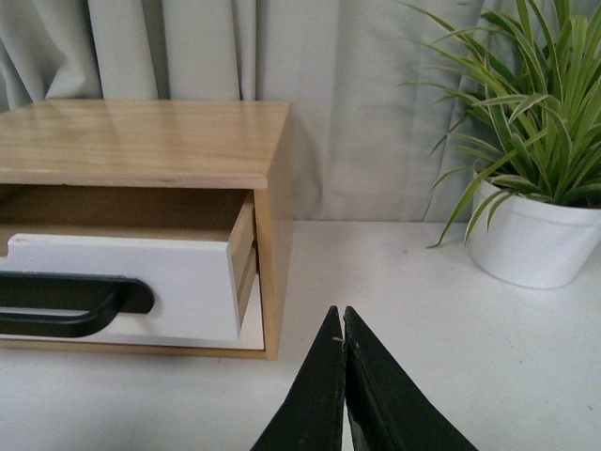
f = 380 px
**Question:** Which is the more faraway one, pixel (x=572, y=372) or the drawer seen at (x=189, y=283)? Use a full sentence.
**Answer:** Depth comparison of pixel (x=572, y=372) and the drawer seen at (x=189, y=283): the farther is pixel (x=572, y=372).

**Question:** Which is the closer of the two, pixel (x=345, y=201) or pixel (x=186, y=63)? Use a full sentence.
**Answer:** Between pixel (x=345, y=201) and pixel (x=186, y=63), the one more in the foreground is pixel (x=186, y=63).

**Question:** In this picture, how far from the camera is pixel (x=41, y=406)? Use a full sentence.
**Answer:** Pixel (x=41, y=406) sits 350 mm from the camera.

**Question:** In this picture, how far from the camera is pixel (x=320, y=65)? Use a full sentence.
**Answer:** The camera's distance to pixel (x=320, y=65) comes out to 508 mm.

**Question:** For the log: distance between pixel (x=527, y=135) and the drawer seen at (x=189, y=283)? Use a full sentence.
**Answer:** The actual distance between pixel (x=527, y=135) and the drawer seen at (x=189, y=283) is close to 439 mm.

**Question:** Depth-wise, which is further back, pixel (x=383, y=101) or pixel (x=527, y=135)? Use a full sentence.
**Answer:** Of pixel (x=383, y=101) and pixel (x=527, y=135), the one farther from the camera is pixel (x=383, y=101).

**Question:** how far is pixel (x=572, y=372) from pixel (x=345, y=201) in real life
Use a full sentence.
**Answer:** Going straight from pixel (x=345, y=201) to pixel (x=572, y=372) covers 378 mm.

